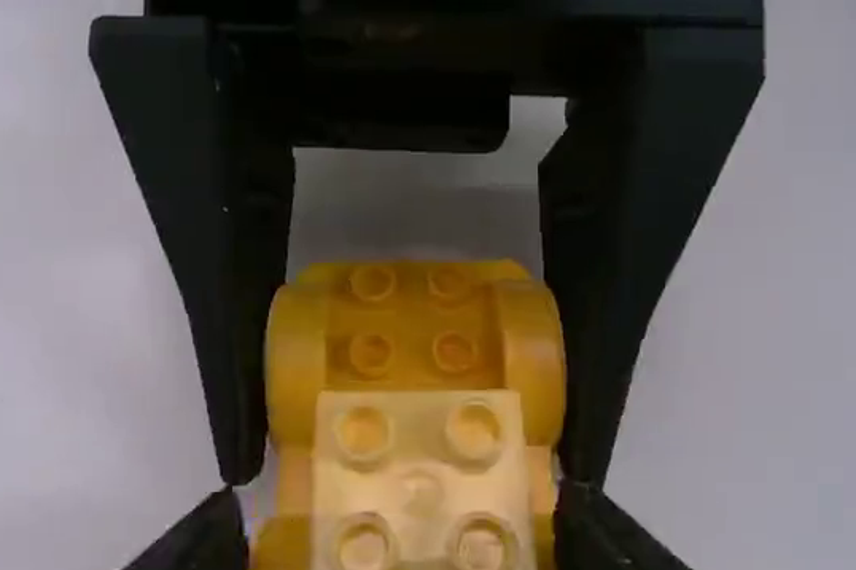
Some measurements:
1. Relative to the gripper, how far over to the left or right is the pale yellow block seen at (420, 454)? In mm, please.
Right: 3 mm.
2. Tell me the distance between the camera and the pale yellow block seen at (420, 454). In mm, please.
95 mm.
